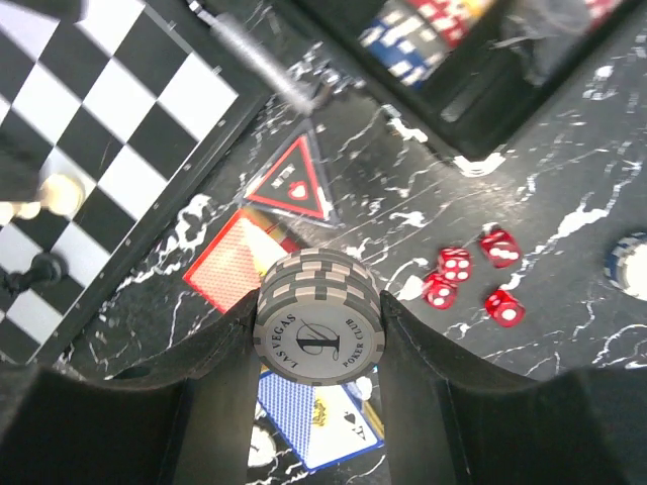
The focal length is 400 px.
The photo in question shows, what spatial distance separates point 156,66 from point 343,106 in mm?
113

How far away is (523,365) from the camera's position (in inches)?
10.81

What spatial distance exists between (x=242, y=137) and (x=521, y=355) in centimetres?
24.0

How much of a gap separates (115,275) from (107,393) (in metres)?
0.266

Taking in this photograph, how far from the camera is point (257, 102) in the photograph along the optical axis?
0.230 metres

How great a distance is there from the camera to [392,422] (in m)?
0.110

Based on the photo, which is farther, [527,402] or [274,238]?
[274,238]

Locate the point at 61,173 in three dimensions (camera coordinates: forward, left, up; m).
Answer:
(0.259, 0.174, 0.048)

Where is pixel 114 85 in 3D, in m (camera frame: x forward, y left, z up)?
(0.237, 0.127, 0.097)

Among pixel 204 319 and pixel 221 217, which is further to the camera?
pixel 204 319

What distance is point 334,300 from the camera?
10.9 cm

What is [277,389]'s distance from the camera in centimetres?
28.4

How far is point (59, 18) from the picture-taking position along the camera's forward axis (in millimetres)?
150

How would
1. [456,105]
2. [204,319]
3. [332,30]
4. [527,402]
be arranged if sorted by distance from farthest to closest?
1. [204,319]
2. [456,105]
3. [332,30]
4. [527,402]

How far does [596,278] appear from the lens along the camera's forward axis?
0.822 feet

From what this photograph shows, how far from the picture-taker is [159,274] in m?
0.295

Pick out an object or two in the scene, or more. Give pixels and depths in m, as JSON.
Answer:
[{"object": "triangular all-in marker", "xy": [293, 184], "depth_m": 0.252}]

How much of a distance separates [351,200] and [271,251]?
61mm
